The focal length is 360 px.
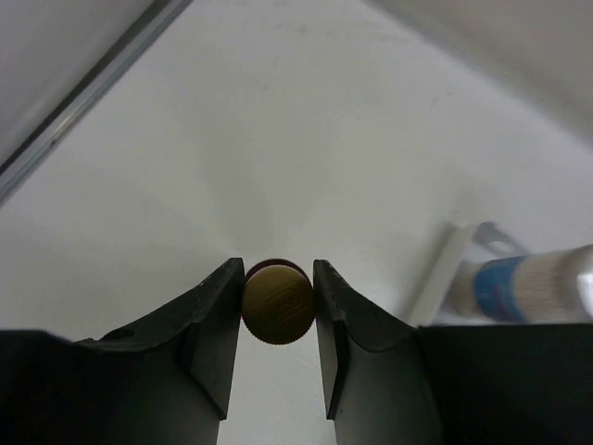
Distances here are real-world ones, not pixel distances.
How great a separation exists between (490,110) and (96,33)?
19.14 inches

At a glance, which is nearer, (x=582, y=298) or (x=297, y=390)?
(x=582, y=298)

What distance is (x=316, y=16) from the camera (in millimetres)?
450

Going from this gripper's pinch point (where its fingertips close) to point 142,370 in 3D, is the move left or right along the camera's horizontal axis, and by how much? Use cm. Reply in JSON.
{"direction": "left", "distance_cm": 1.6}

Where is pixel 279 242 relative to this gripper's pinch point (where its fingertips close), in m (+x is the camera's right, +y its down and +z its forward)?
(-0.006, -0.001, 0.226)

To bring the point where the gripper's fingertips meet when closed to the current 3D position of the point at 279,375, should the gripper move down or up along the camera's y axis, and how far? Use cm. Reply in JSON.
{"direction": "down", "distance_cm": 12.6}

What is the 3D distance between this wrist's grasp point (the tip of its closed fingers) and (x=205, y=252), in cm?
22.6

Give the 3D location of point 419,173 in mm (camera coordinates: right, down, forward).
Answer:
(152, -63, 422)

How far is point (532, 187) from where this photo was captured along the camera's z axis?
445mm

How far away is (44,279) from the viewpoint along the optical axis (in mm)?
332

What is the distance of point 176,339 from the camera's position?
0.226ft

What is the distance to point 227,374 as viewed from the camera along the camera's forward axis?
11.3 centimetres

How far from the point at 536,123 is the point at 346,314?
1.705 feet

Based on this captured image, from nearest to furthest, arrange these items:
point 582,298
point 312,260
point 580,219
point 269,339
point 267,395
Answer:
point 269,339, point 582,298, point 267,395, point 312,260, point 580,219

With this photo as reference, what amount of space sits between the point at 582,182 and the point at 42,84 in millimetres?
652

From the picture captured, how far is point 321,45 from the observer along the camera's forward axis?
17.36 inches

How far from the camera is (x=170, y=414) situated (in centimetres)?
6.5

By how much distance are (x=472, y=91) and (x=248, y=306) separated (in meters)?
0.466

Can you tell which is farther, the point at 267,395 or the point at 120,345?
the point at 267,395

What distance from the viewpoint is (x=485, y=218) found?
0.424 metres

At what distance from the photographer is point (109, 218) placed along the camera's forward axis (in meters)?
0.354

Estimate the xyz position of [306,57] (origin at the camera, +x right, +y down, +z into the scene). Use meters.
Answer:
(0.020, -0.204, 0.433)

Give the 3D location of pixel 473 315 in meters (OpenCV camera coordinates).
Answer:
(0.173, 0.082, 0.337)

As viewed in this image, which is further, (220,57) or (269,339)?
(220,57)

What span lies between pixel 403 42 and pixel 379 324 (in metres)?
0.483

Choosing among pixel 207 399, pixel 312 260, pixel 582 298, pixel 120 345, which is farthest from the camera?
pixel 312 260

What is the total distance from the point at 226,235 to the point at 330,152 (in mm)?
150
